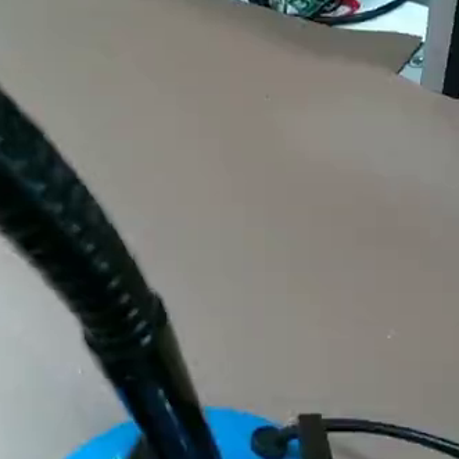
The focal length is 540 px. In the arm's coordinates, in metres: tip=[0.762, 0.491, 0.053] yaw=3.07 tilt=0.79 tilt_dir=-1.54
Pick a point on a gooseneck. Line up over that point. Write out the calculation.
Gooseneck: pixel (32, 232)
Going straight down, the gripper lands at: (241, 441)
Gap right in the image ≈ -0.002 m
Gap up in the image ≈ -0.020 m, ignoring height (the point only appears above the landing spot because of the viewpoint)
Image right, in the arm's axes = (cos(yaw), sin(yaw)) = (cos(3.07), sin(3.07)) = (-0.997, 0.072)
Image up, in the arm's axes = (-sin(yaw), cos(yaw)) = (-0.072, -0.997)
Move = gap right * image right + gap up * image up = -0.002 * (-0.997, 0.072) + (-0.020) * (-0.072, -0.997) = (0.003, 0.020) m
Goal = tip + move = (0.762, 0.491) + (0.003, 0.020) = (0.765, 0.511) m
Distance to move = sqrt(0.003^2 + 0.020^2) = 0.02022 m
Lined up before moving (within 0.02 m)? 0.02022 >= 0.02, so no
